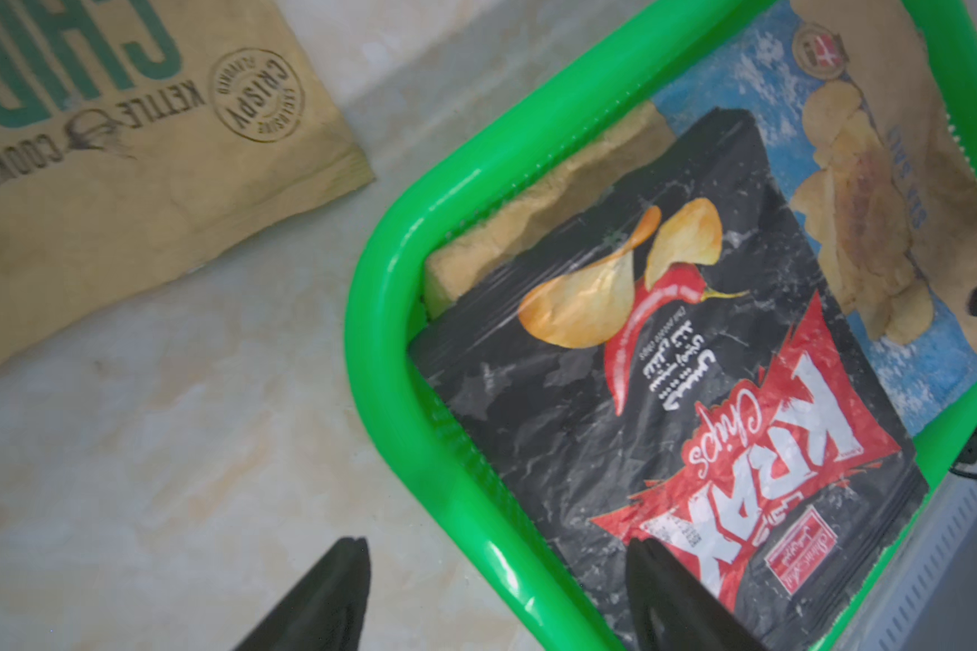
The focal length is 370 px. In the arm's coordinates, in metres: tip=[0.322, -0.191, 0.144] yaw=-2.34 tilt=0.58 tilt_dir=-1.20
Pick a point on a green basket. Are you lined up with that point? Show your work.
Green basket: pixel (431, 454)
Where the gripper would land: (457, 493)
Offset right in the picture ≈ -0.009 m
Offset up in the picture ≈ 0.012 m
Picture right, in the arm's axes = (cos(yaw), sin(yaw)) = (cos(-2.34), sin(-2.34)) = (-0.696, -0.718)
Picture up, in the arm's axes = (-sin(yaw), cos(yaw)) = (0.718, -0.696)
Move = offset right × picture right + offset up × picture up = -0.009 × (-0.696, -0.718) + 0.012 × (0.718, -0.696) = (0.015, -0.002) m
Target = tip + move = (0.322, -0.191) + (0.015, -0.002) = (0.337, -0.193) m
Distance to move = √(0.015² + (-0.002)²) = 0.015 m
Lined up (within 0.02 m)? 0.015 < 0.02, so yes
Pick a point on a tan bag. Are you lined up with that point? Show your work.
Tan bag: pixel (136, 110)
Where the gripper would land: (457, 493)
Offset right in the picture ≈ -0.140 m
Offset up in the picture ≈ 0.154 m
Picture right, in the arm's axes = (cos(yaw), sin(yaw)) = (cos(-2.34), sin(-2.34)) = (-0.696, -0.718)
Picture up, in the arm's axes = (-sin(yaw), cos(yaw)) = (0.718, -0.696)
Move = offset right × picture right + offset up × picture up = -0.140 × (-0.696, -0.718) + 0.154 × (0.718, -0.696) = (0.208, -0.007) m
Target = tip + move = (0.322, -0.191) + (0.208, -0.007) = (0.530, -0.198) m
Distance to move = √(0.208² + (-0.007)²) = 0.208 m
Lined up (within 0.02 m)? 0.208 ≥ 0.02, so no
